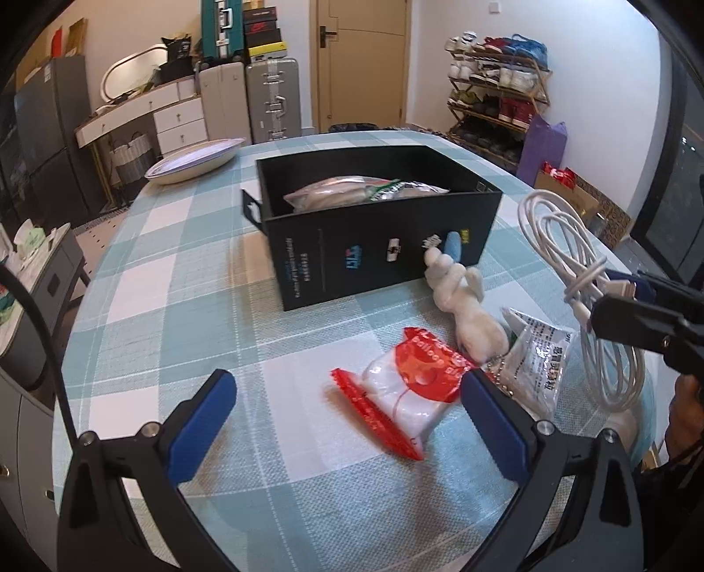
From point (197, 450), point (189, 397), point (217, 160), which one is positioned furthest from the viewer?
point (217, 160)

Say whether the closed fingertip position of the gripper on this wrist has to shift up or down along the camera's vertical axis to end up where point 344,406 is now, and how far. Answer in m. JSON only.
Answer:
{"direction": "down", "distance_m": 0.029}

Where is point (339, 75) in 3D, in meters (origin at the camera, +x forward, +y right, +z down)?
(1.769, -0.099, -1.871)

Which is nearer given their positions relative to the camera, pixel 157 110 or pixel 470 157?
pixel 470 157

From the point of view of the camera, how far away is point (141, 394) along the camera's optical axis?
0.435ft

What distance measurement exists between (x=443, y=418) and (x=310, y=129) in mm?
2507

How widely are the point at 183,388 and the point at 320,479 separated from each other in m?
0.101

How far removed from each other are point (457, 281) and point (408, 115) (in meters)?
2.755

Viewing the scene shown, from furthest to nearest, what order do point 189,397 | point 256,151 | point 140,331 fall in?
point 256,151
point 140,331
point 189,397

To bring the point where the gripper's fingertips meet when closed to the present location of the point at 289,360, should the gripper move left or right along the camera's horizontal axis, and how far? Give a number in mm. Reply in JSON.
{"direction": "left", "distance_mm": 37}

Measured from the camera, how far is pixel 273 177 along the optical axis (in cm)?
22.5

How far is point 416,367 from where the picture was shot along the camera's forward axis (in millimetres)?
134

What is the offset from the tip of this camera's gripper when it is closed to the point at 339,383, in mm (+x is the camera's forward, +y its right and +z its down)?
(4, -6, 12)

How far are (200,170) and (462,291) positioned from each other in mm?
435

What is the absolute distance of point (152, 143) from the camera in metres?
1.329

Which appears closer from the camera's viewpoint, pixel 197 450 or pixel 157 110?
pixel 197 450

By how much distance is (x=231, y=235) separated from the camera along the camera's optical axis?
257 mm

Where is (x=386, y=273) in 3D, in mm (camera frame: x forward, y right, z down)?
(195, 26, -14)

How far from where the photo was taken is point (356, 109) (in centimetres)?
207.2

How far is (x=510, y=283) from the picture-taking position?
0.214m

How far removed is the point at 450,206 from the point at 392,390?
0.414 feet

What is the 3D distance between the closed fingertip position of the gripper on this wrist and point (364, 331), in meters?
0.049

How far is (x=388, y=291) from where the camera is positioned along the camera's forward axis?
20.3 cm

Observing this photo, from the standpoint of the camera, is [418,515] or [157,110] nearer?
[418,515]

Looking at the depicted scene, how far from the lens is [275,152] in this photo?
457mm

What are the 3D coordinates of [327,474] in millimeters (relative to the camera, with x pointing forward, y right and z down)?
(114, -12, 92)

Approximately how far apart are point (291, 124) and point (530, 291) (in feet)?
6.130
